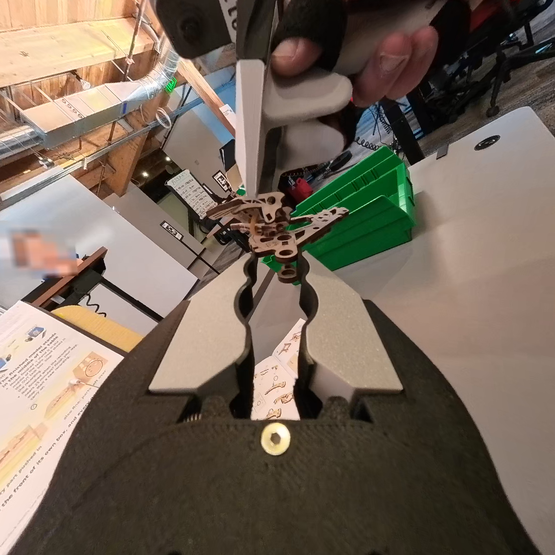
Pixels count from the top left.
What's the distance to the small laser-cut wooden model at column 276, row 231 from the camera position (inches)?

5.7

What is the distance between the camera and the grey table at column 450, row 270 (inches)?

11.7

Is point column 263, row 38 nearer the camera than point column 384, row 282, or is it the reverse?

point column 263, row 38

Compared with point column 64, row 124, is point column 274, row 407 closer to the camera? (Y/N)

Y.

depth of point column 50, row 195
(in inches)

147.7

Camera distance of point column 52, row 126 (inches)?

101.7

